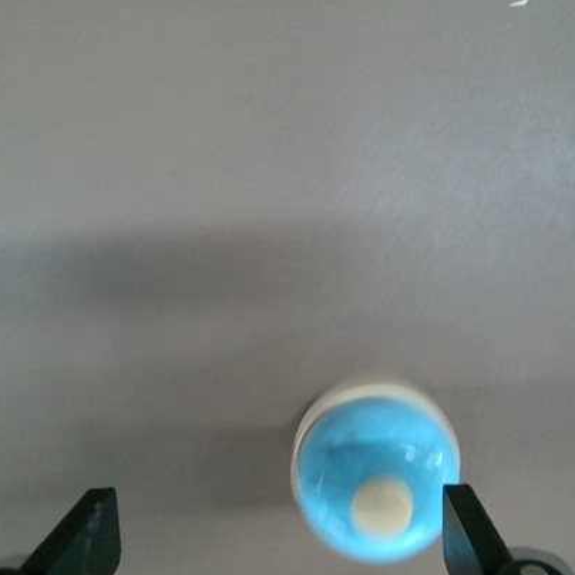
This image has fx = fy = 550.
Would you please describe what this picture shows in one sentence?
A light blue bell with a cream button and rim sits on a plain grey surface, with two black gripper fingers at the bottom edge of the view.
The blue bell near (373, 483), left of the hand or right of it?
right
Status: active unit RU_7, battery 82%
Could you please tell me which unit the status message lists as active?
The active unit is RU_7.
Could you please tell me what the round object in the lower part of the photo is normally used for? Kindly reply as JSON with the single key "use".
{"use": "ringing to get someone's attention"}
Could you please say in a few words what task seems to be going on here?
Reaching for or pressing a bell
